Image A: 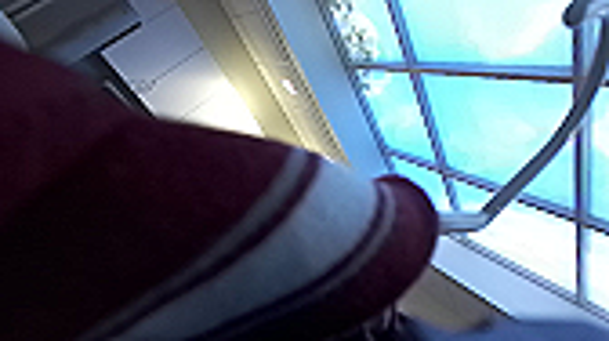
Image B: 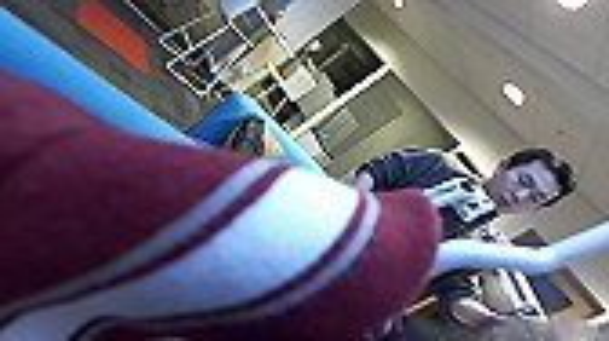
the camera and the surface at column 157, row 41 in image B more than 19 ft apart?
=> no
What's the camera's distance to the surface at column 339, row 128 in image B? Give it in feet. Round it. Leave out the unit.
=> 13
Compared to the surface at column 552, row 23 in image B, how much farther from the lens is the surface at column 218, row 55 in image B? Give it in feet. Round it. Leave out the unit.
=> 4
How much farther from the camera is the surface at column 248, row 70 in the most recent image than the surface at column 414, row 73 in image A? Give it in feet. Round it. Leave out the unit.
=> 4
